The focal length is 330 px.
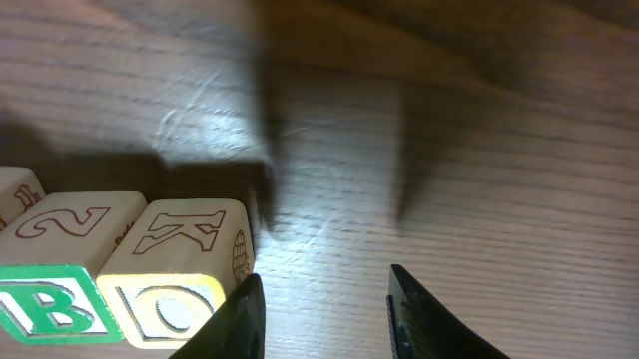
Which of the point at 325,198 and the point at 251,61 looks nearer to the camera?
the point at 251,61

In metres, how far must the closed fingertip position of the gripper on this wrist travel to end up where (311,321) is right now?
0.044

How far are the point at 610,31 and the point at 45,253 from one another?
142 mm

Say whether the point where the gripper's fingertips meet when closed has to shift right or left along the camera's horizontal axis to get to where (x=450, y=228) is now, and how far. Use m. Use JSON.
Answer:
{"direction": "right", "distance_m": 0.045}

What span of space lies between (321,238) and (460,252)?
49 mm

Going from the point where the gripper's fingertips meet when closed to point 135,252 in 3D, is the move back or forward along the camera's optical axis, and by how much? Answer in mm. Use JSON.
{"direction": "back", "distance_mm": 17}

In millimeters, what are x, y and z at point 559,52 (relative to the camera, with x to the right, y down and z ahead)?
(59, -31, 78)

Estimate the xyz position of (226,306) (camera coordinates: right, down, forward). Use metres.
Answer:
(-0.020, 0.029, 0.073)

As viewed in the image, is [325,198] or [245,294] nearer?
[245,294]

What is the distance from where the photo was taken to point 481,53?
0.078m

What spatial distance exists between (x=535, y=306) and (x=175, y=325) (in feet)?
0.433

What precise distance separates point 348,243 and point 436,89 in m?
0.056

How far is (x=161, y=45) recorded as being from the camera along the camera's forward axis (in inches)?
3.03

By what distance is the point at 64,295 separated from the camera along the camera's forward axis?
7.6 cm

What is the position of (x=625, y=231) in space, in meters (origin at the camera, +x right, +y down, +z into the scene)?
(0.104, 0.018, 0.108)

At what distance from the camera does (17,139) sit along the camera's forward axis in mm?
90

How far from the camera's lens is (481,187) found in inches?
3.87

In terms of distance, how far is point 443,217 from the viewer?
0.104m

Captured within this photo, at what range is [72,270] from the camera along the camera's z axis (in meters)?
0.072

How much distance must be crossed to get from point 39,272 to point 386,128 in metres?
0.090

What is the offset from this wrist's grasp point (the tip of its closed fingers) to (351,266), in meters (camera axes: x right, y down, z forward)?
(0.013, -0.003, 0.020)

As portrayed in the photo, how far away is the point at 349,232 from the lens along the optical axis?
0.352ft

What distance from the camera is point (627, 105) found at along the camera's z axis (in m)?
0.085

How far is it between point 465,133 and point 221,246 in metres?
0.072
